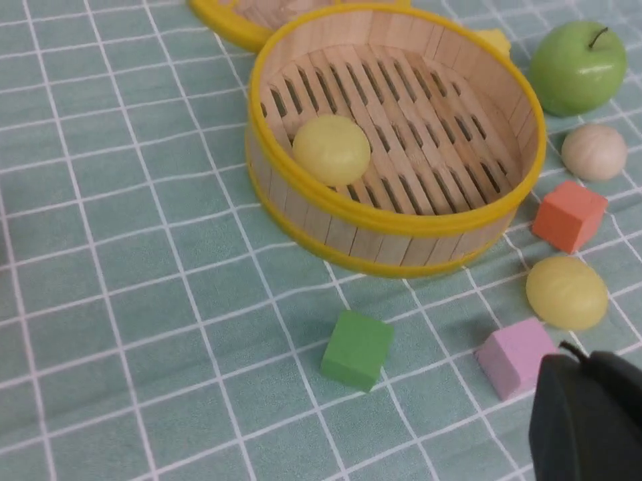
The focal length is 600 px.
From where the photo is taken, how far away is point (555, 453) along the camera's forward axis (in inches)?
3.80

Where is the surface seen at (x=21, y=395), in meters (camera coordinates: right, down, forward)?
(-0.170, 0.088, 0.350)

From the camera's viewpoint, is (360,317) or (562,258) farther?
(562,258)

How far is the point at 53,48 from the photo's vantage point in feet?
1.660

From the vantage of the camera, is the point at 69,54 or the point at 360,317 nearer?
the point at 360,317

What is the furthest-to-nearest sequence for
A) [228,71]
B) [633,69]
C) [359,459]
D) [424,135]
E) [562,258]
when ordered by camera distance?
[633,69] > [228,71] > [424,135] > [562,258] > [359,459]

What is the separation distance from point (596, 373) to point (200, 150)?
0.403m

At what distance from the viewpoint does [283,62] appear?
469 millimetres

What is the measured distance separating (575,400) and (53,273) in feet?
1.209

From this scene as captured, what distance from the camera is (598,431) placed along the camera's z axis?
0.087m

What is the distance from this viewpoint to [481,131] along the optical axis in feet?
1.613

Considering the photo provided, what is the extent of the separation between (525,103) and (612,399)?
0.406 m

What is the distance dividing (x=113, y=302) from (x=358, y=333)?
0.518 ft

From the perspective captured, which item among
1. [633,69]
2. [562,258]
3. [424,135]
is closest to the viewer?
[562,258]

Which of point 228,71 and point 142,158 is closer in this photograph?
point 142,158

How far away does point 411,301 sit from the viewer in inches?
16.69

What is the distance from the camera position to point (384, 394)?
0.381m

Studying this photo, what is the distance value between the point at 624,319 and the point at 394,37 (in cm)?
28.8

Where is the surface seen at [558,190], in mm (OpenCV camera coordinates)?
(184, -39, 462)

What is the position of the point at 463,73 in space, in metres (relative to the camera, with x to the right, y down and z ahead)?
(0.120, -0.140, 0.504)

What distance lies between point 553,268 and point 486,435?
125 millimetres

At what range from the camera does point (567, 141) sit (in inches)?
19.72

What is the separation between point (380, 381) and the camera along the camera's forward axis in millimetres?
385
